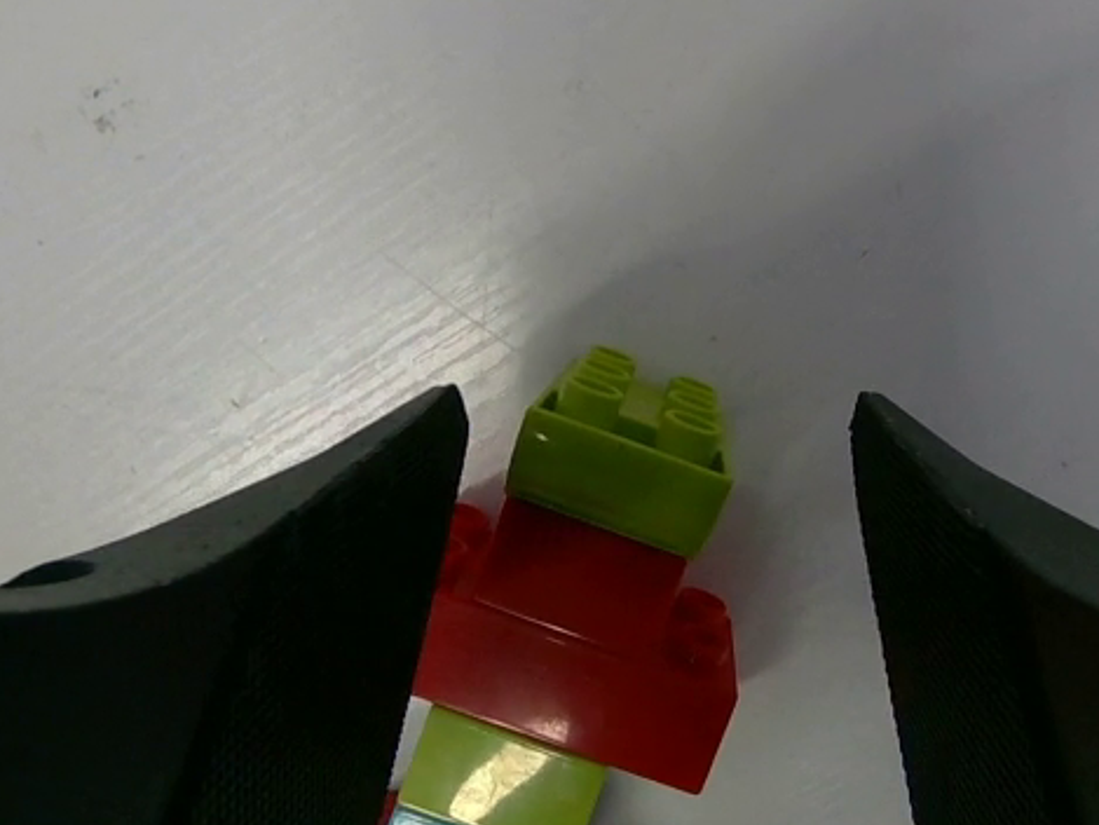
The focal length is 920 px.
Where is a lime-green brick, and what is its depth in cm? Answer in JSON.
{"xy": [617, 451], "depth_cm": 13.4}
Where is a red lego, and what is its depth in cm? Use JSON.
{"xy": [582, 650], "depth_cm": 14.8}
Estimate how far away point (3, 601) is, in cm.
6.5
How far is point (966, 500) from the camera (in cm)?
9.8
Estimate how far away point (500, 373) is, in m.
0.177
